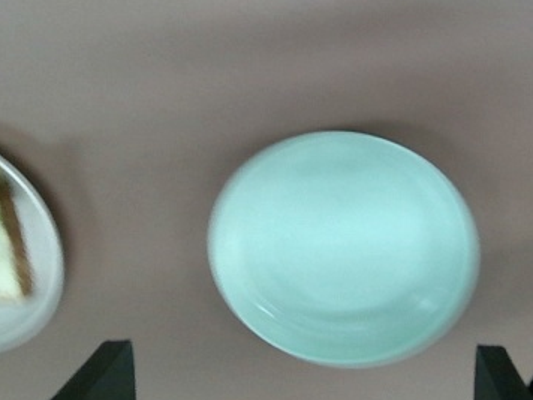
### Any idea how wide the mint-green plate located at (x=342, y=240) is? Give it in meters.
0.205 m

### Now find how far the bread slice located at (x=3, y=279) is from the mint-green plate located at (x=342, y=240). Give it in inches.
11.1 in

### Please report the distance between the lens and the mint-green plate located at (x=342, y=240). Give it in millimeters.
459 mm

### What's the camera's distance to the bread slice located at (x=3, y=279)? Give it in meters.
0.473 m

